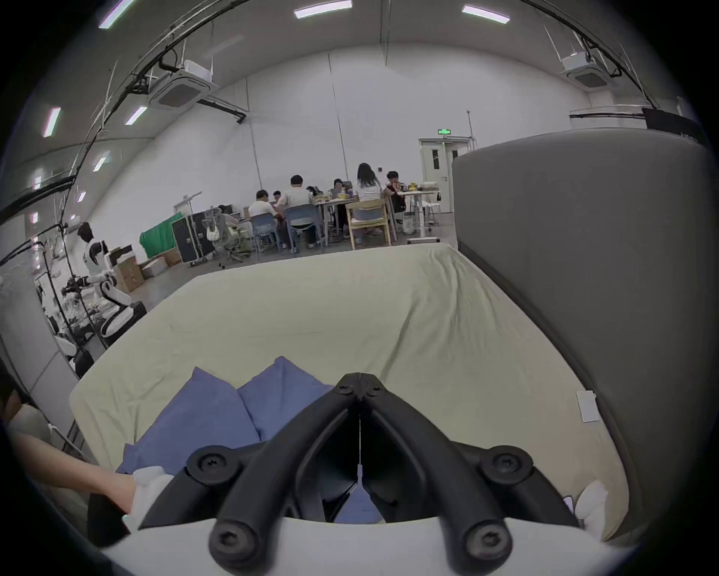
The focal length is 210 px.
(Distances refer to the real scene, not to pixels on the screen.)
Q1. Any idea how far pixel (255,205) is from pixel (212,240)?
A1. approx. 1.03 m

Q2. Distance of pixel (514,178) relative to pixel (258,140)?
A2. approx. 6.77 m

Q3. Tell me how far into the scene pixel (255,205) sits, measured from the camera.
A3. approx. 3.14 m

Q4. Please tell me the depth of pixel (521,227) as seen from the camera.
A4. approx. 0.50 m

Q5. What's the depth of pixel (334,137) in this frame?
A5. approx. 4.76 m

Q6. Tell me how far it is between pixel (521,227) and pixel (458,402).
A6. approx. 0.52 m

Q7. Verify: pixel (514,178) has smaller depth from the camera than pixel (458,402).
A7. no

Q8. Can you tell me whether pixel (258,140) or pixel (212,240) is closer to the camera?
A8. pixel (212,240)

